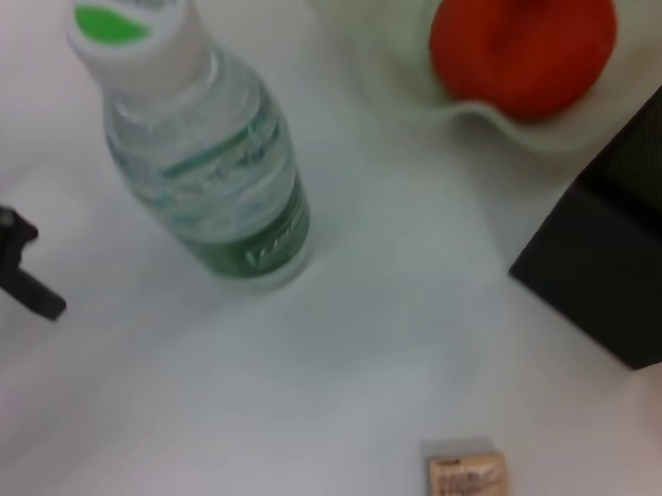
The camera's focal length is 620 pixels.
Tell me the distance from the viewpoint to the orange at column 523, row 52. Approximately 29.2 centimeters
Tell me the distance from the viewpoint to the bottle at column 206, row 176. Approximately 19.6 centimeters
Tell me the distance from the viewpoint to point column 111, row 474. Approximately 28.5 centimeters
